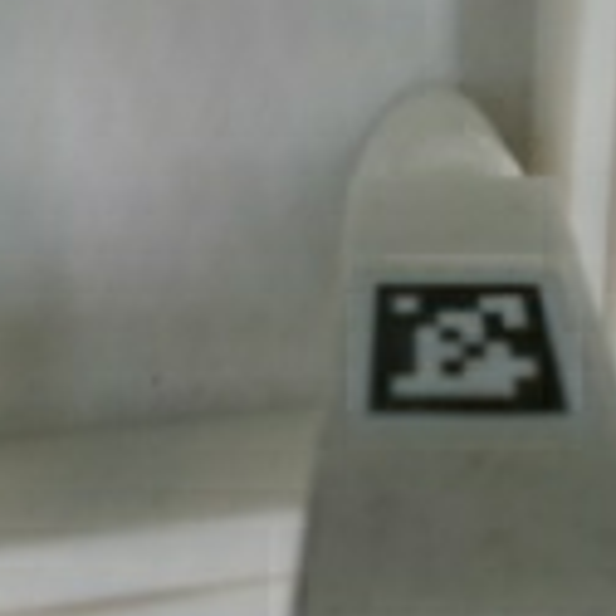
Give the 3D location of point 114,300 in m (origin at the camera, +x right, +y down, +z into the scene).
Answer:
(-0.035, -0.001, 0.148)

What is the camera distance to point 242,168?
0.144 m

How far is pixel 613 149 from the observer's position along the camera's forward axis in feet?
0.391

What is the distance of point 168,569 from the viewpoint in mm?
131

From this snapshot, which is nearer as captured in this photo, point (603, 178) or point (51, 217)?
point (603, 178)

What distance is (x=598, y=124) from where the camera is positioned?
118 mm

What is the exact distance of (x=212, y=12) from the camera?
139mm

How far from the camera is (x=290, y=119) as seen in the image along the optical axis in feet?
0.468

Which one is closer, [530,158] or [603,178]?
[603,178]

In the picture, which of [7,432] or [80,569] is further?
[7,432]

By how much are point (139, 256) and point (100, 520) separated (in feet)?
0.094

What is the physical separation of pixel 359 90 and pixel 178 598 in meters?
0.059

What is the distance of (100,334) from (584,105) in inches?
3.55

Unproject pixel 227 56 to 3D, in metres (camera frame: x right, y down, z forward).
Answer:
(-0.014, -0.025, 0.140)

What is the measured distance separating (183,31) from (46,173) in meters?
0.028

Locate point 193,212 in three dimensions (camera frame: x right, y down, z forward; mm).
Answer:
(-21, -10, 145)

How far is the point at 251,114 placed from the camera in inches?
5.60

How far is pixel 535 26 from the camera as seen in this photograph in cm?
14.0

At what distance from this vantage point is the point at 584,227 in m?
0.122
